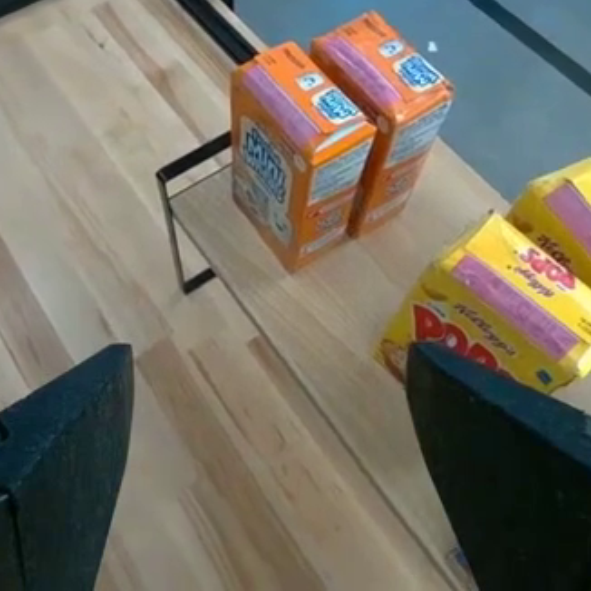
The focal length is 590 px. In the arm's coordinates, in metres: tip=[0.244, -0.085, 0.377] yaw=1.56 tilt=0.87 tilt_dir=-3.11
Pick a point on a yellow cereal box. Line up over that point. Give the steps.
Yellow cereal box: at (579, 213)
Where the gripper would land: (260, 538)
Gap right in the image ≈ 0.142 m
Gap up in the image ≈ 0.112 m
Image right, in the arm's axes = (cos(yaw), sin(yaw)) = (cos(1.56), sin(1.56)) = (0.011, 1.000)
Image up, in the arm's axes = (-sin(yaw), cos(yaw)) = (-1.000, 0.011)
Move = gap right × image right + gap up × image up = 0.142 × (0.011, 1.000) + 0.112 × (-1.000, 0.011) = (-0.110, 0.143) m
Target = tip + move = (0.244, -0.085) + (-0.110, 0.143) = (0.134, 0.058) m
Length of the move = √((-0.110)² + 0.143²) = 0.180 m
Lined up before moving (within 0.02 m)? 0.180 ≥ 0.02, so no
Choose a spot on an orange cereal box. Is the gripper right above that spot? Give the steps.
Orange cereal box: at (301, 129)
Where the gripper would land: (260, 538)
Gap right in the image ≈ 0.021 m
Gap up in the image ≈ 0.160 m
Image right, in the arm's axes = (cos(yaw), sin(yaw)) = (cos(1.56), sin(1.56)) = (0.011, 1.000)
Image up, in the arm's axes = (-sin(yaw), cos(yaw)) = (-1.000, 0.011)
Move = gap right × image right + gap up × image up = 0.021 × (0.011, 1.000) + 0.160 × (-1.000, 0.011) = (-0.160, 0.023) m
Target = tip + move = (0.244, -0.085) + (-0.160, 0.023) = (0.084, -0.062) m
Length of the move = √((-0.160)² + 0.023²) = 0.162 m
Lined up (within 0.02 m)? 0.162 ≥ 0.02, so no
